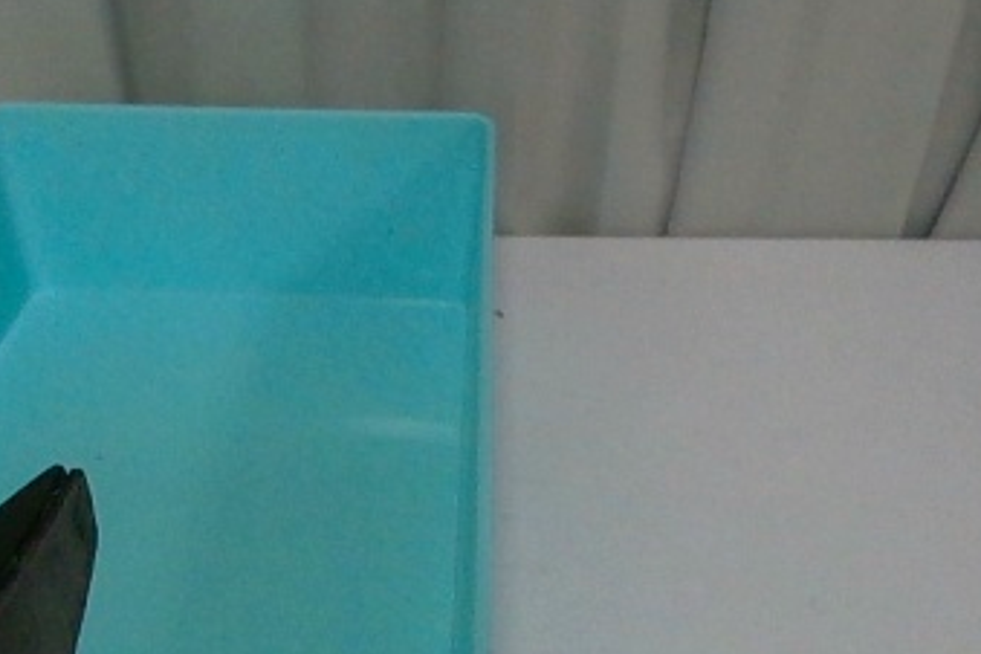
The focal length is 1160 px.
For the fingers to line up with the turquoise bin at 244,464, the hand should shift 3.3 in to the left.
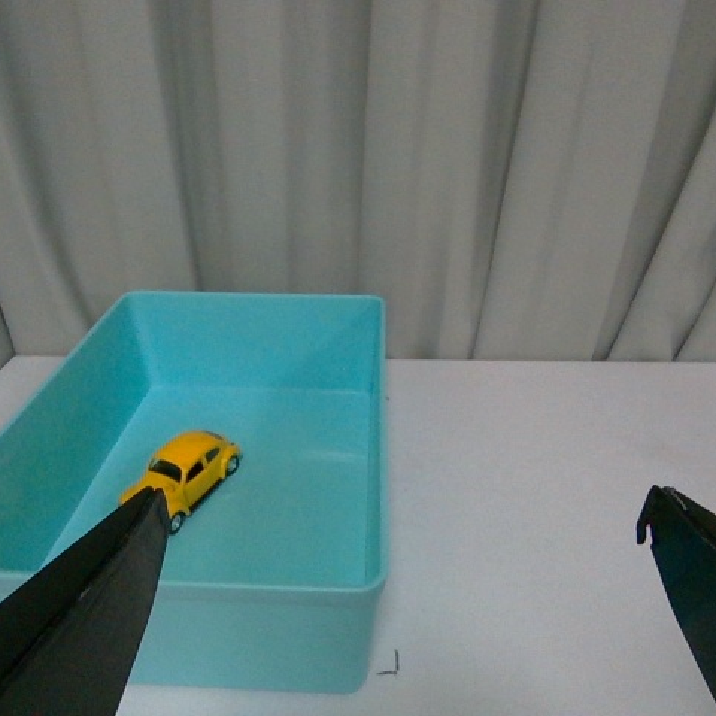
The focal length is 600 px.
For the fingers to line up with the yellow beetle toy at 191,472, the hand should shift 4.5 in to the left.
